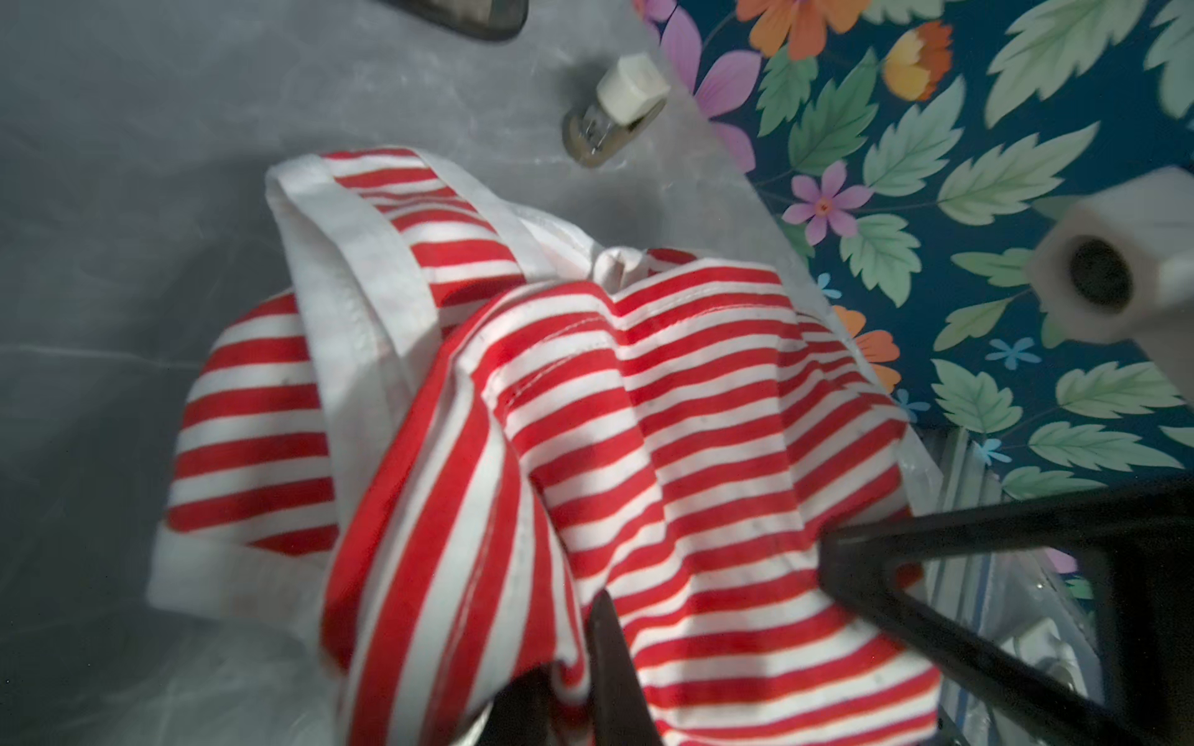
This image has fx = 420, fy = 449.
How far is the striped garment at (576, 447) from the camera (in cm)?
9.0
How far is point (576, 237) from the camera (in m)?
0.146
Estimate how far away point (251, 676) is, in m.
0.127
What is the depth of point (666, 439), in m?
0.109
